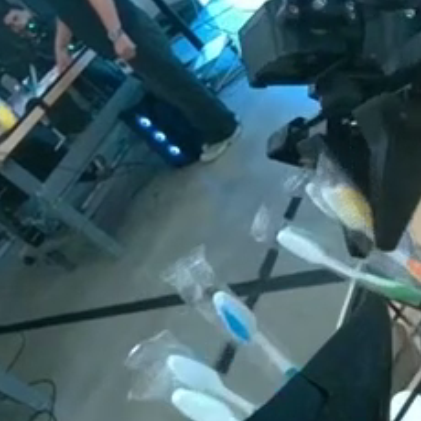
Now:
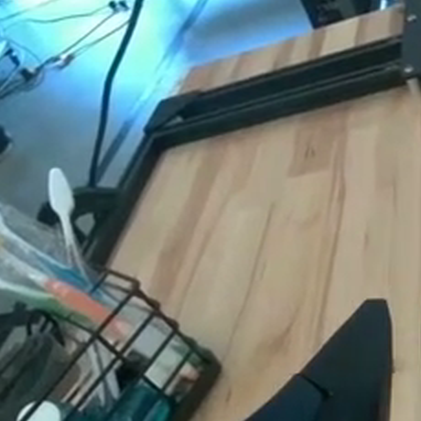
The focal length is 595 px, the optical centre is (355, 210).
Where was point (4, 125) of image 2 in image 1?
[233, 110]
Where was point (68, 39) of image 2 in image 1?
hidden
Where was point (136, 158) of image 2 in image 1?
hidden
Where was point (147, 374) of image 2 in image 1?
out of view
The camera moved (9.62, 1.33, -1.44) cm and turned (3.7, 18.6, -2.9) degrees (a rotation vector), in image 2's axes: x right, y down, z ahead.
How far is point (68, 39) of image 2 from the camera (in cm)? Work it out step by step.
Match in image 1: hidden, so can't triangulate
Depth ≈ 409.9 cm
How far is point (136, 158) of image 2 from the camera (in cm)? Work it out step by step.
Match in image 1: hidden, so can't triangulate
Depth ≈ 66.9 cm
